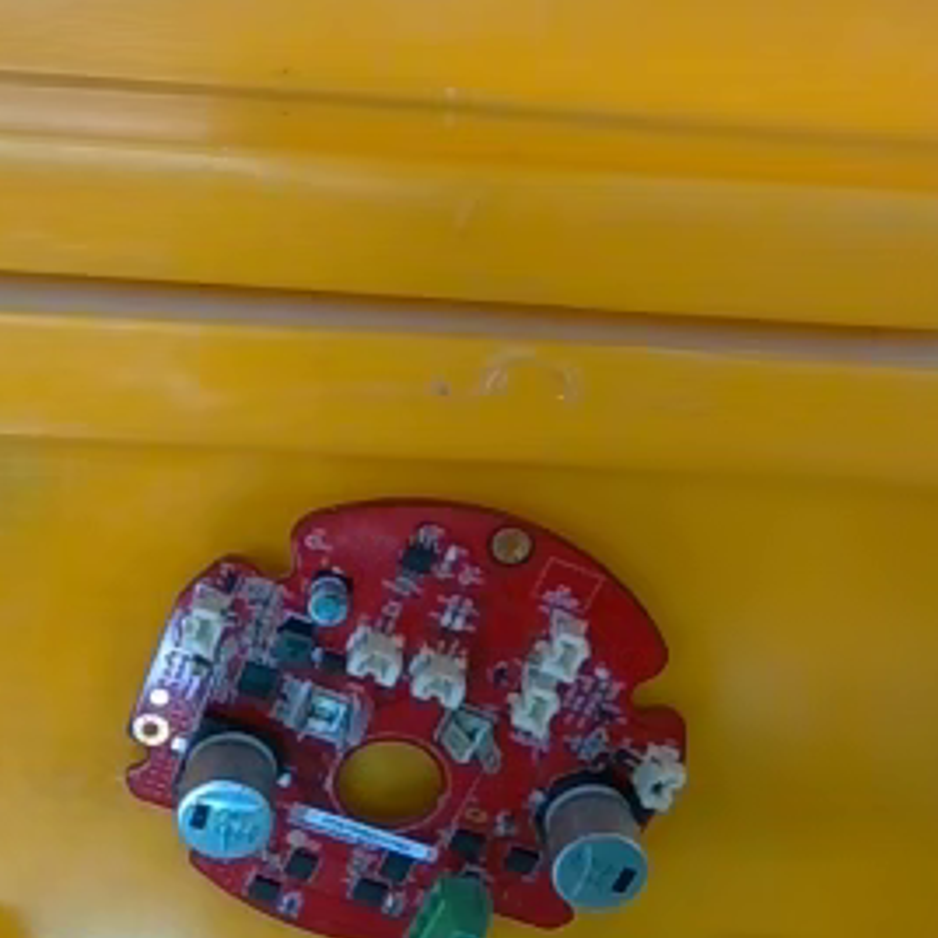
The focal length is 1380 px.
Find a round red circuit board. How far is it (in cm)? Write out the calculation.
Location: (509, 659)
Edge pixels: (134, 722), (680, 722)
Span in pixels = 680 - 134 = 546 px
True span ≈ 9.3 cm
Distance from the camera = focal length · true span / span in pixels = 1380 · 9.3 / 546 = 23.5 cm
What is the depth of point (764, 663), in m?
0.242
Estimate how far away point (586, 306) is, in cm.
15.6
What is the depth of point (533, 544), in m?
0.218
